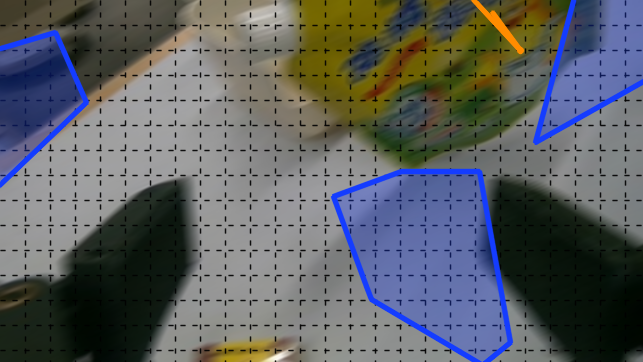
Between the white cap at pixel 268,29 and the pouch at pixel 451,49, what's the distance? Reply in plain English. The distance separating the white cap at pixel 268,29 and the pouch at pixel 451,49 is roughly 0.094 metres.
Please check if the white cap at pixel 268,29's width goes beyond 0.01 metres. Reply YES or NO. YES.
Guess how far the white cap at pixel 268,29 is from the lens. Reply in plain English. The white cap at pixel 268,29 appears at a camera distance of 0.141 metres.
